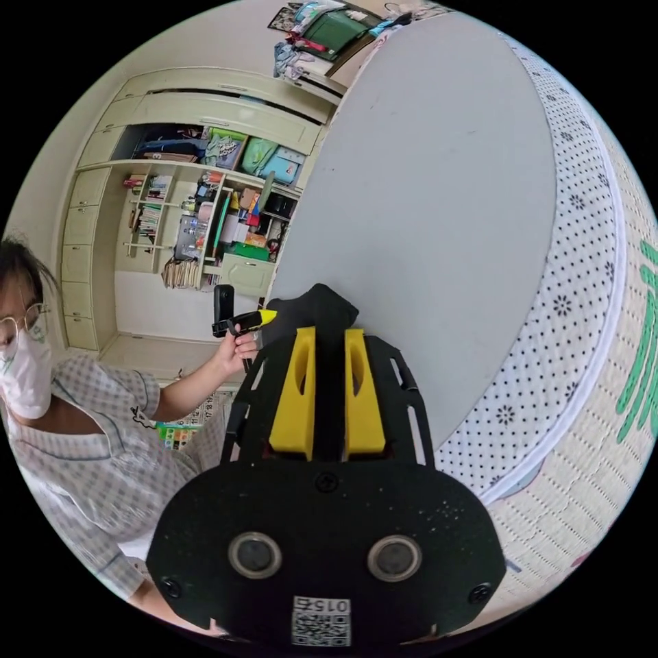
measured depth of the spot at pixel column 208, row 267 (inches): 65.9
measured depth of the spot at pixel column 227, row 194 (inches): 56.4
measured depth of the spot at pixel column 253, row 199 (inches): 60.9
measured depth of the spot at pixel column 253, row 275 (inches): 73.2
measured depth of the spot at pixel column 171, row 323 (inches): 82.0
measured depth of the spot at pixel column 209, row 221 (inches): 55.5
